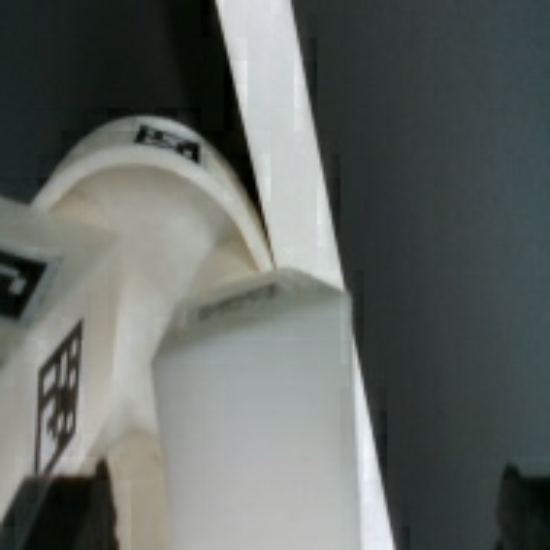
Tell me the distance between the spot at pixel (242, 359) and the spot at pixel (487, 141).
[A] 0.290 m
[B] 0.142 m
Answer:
[B]
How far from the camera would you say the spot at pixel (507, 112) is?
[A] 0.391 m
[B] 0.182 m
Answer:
[B]
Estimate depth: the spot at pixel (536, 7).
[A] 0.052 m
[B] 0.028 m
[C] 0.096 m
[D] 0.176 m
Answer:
[D]
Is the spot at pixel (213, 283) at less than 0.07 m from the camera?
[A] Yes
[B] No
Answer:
[B]
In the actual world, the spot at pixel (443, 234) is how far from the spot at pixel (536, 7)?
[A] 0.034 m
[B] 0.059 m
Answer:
[B]
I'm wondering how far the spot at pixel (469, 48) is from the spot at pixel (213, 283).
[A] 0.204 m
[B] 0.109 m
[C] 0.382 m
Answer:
[B]
